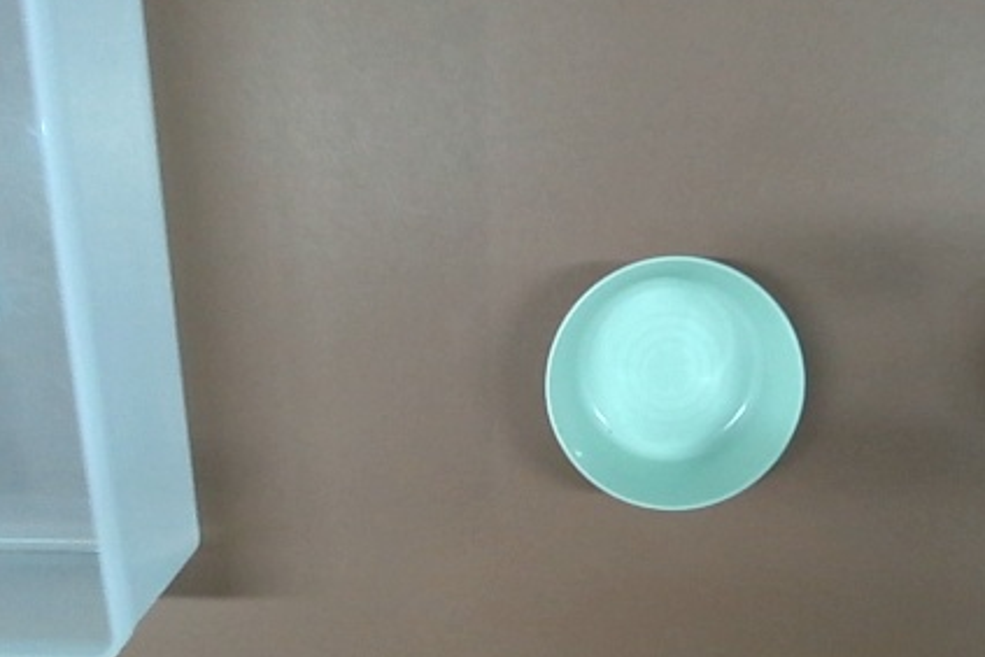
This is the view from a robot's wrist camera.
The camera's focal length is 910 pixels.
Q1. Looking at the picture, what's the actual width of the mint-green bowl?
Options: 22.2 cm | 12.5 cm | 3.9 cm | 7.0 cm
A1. 12.5 cm

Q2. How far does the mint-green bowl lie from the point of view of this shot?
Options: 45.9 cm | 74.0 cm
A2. 45.9 cm

